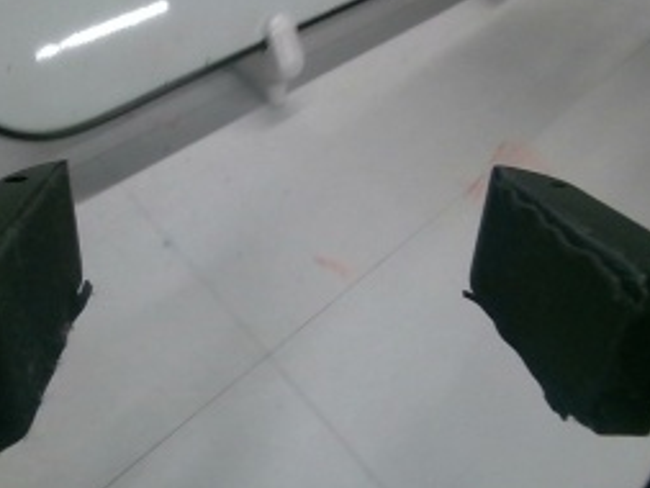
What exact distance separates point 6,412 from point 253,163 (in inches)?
5.94

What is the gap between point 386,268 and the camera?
0.680 feet

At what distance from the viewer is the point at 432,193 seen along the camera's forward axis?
23.4cm

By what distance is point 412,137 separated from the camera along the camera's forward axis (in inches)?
9.76

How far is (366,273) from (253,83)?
9.2cm

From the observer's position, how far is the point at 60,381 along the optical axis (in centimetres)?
14.9

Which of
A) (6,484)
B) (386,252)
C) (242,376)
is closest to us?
(6,484)

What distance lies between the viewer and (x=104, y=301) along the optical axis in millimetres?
165

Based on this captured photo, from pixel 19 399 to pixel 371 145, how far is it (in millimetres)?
186

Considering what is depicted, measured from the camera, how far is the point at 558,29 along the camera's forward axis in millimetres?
333

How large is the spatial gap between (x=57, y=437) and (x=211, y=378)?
0.151ft

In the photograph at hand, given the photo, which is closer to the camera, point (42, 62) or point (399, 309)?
point (42, 62)

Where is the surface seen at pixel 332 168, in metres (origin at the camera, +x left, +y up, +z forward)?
(-0.002, 0.030, 0.224)

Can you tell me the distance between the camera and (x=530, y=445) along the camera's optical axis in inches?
7.47

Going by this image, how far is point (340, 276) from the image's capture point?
199 millimetres

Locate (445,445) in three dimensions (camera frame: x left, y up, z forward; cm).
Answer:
(-3.7, -6.3, 17.9)

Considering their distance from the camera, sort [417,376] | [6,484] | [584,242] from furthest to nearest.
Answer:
[417,376]
[6,484]
[584,242]

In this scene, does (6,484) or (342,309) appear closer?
(6,484)

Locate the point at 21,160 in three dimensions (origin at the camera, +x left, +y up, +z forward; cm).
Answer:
(10.5, 2.9, 18.0)

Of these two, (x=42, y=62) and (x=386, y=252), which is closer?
(x=42, y=62)

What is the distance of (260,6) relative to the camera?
0.666 ft

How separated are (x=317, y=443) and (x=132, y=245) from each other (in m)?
0.086

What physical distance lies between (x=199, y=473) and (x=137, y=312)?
52mm
